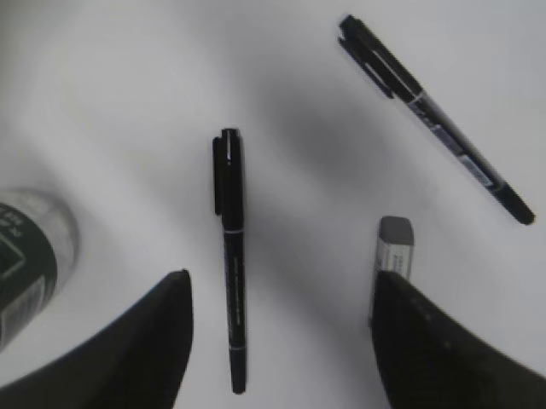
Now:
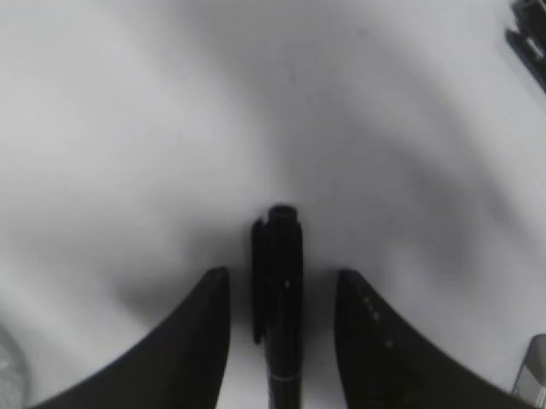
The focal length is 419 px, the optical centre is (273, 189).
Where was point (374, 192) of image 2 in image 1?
[280, 123]
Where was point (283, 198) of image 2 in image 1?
[230, 126]
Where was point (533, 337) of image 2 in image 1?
[382, 218]
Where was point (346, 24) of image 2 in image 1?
[259, 33]
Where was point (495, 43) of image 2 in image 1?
[333, 44]
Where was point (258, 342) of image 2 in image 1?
[218, 213]
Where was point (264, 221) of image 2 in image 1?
[219, 137]
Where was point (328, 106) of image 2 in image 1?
[252, 75]
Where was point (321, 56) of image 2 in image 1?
[247, 49]
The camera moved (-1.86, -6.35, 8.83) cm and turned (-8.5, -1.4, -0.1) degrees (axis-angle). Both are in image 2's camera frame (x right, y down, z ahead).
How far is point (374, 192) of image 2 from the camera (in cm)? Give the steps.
Match in image 1: (280, 123)
Lens distortion: small
Corrected for the turn = (280, 123) rotated by (8.5, 1.4, 0.1) degrees = (291, 57)
Parallax in y = 57 − 192 = -135 px
Pixels from centre = 57 − 189 = -132 px
Depth = (focal length × move down − pixels from centre × move ahead) / parallax = (419 × (-6.35) − (-132) × 8.83) / (-135) = (-2660.65 − (-1165.56)) / (-135) = -1495.09 / (-135) = 11.1 cm
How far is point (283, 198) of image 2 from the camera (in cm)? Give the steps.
Match in image 1: (230, 126)
Lens distortion: small
Corrected for the turn = (230, 126) rotated by (8.5, 1.4, 0.1) degrees = (239, 61)
Parallax in y = 61 − 198 = -137 px
Pixels from centre = 61 − 189 = -128 px
Depth = (focal length × move down − pixels from centre × move ahead) / parallax = (419 × (-6.35) − (-128) × 8.83) / (-137) = (-2660.65 − (-1130.24)) / (-137) = -1530.41 / (-137) = 11.2 cm
